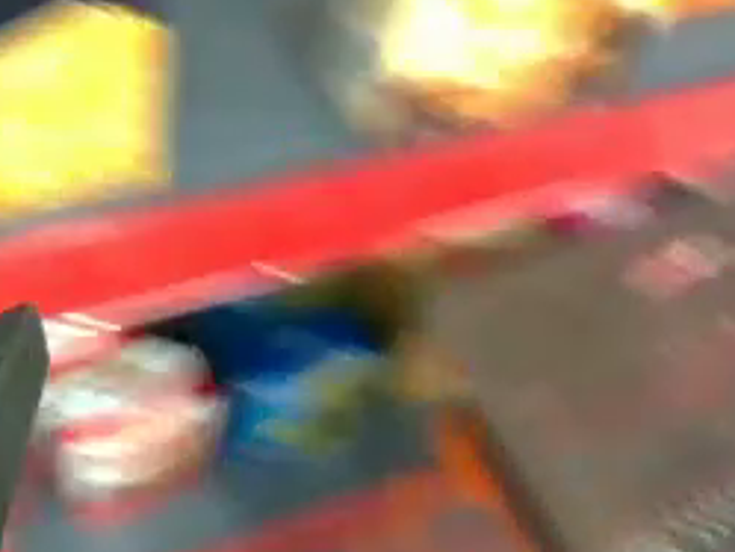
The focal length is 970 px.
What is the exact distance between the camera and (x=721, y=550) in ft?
1.528

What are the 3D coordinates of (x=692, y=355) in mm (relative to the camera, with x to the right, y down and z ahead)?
(175, 44, 527)

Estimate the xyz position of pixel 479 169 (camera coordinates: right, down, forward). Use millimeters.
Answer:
(47, -44, 418)

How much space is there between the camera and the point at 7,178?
1.082ft

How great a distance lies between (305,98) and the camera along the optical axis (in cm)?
40.8

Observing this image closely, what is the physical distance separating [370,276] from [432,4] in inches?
14.69

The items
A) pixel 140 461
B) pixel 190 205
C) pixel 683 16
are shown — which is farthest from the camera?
pixel 140 461

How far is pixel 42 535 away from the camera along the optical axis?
0.651 m

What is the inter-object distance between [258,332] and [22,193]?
32.3 cm

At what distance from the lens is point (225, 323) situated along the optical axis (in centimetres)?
65.2

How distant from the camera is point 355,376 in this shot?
0.708m

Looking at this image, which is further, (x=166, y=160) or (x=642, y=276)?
(x=642, y=276)

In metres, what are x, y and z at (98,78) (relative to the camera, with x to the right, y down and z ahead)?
(-0.087, -0.063, 0.318)

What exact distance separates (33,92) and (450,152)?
171 mm

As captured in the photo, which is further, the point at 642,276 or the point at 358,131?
the point at 642,276

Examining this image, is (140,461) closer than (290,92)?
No

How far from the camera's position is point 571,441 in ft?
1.577

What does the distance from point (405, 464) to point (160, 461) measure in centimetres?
20.0

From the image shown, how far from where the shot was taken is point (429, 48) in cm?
36.0

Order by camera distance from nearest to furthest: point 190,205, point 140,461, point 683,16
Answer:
point 190,205 < point 683,16 < point 140,461

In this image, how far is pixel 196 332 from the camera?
2.131 ft

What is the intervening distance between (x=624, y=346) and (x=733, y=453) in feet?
0.255

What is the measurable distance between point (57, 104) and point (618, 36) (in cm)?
22.4
